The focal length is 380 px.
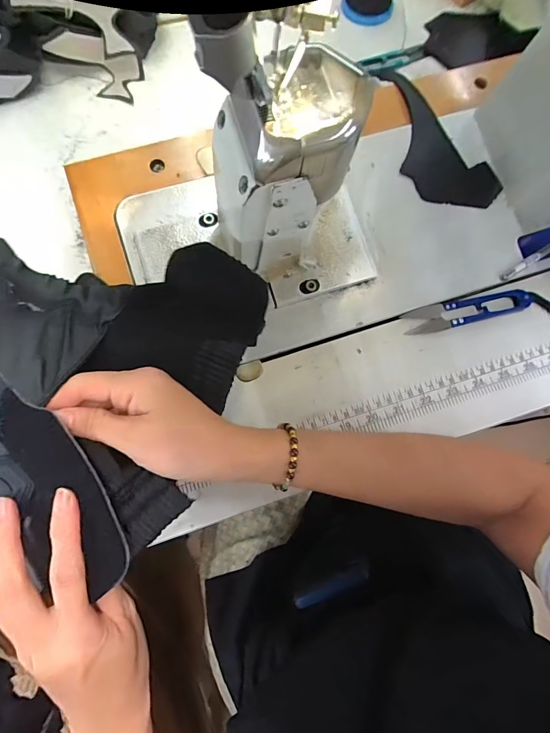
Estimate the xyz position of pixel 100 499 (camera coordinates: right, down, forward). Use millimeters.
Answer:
(-99, 75, 217)

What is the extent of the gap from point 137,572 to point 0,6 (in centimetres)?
77.3

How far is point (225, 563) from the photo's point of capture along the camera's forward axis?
494mm

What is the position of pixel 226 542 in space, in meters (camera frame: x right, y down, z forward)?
(-0.065, 0.233, 0.509)

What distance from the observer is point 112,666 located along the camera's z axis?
22.2 cm

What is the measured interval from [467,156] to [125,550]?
43.5 centimetres

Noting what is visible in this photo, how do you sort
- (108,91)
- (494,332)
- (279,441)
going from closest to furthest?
(279,441) < (494,332) < (108,91)

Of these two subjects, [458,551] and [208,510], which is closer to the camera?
[208,510]

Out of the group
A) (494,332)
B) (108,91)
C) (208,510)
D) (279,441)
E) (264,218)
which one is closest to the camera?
(264,218)

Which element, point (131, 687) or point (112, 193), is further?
point (112, 193)

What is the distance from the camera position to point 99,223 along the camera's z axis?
0.348 metres

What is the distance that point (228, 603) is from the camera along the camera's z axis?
0.469 meters

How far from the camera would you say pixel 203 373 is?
0.249 m

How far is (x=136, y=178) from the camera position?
0.356m

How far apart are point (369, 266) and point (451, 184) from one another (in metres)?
0.118

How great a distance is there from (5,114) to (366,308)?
0.430 m

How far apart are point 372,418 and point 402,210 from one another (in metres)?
0.198

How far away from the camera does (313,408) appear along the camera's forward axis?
33.1 cm

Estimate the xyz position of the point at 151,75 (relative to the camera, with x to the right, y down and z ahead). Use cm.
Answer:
(-13.6, -32.1, 42.3)

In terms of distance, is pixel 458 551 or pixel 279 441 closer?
pixel 279 441

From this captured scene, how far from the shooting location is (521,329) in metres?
0.344

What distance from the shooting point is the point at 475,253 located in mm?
369

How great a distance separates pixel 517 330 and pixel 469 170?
0.162 metres
